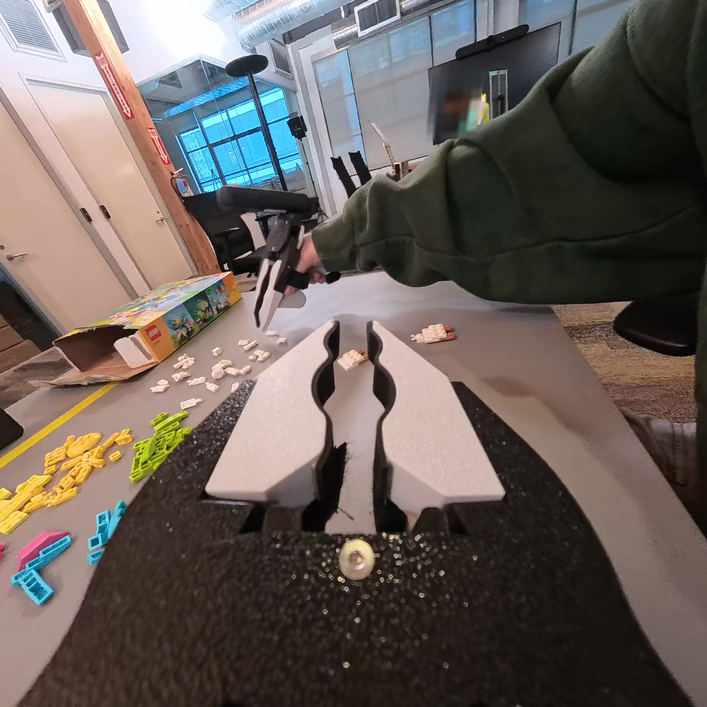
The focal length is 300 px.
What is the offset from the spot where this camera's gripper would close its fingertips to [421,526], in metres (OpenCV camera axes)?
(0.013, 0.049, -0.095)

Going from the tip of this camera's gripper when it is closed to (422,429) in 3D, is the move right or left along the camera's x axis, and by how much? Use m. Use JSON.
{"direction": "right", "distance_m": 0.018}

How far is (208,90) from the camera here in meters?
4.474

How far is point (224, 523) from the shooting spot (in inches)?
2.29

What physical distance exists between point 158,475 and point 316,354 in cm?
5.7

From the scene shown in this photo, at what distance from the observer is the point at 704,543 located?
0.140 meters

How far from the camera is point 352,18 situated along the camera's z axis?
474.1cm

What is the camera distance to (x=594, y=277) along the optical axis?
0.925 feet

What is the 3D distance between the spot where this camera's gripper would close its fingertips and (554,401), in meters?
0.181

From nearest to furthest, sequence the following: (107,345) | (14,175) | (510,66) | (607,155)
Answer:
(607,155) → (107,345) → (14,175) → (510,66)

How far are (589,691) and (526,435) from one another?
19.6 centimetres

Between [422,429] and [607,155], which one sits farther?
[607,155]

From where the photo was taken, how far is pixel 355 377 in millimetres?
314

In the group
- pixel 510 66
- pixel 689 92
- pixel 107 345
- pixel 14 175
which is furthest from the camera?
pixel 510 66

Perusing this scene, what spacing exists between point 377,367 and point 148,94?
6290mm

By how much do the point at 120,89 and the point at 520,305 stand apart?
3931 mm

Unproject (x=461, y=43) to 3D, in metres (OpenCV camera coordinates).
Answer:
(1.734, -4.996, 4.777)

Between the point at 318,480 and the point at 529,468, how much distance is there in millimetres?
49

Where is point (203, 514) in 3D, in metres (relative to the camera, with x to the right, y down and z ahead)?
(-0.030, 0.032, 0.060)

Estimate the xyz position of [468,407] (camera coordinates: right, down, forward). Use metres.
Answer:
(0.033, 0.015, 0.086)

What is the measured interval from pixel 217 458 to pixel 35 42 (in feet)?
18.090

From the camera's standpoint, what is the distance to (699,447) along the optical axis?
191 mm

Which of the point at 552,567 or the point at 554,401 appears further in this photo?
the point at 554,401

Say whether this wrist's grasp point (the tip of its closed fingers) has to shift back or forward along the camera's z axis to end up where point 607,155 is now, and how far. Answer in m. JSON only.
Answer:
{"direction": "forward", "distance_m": 0.075}

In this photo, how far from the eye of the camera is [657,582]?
132mm

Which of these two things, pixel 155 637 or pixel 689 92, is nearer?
pixel 155 637

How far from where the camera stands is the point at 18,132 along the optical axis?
9.827ft
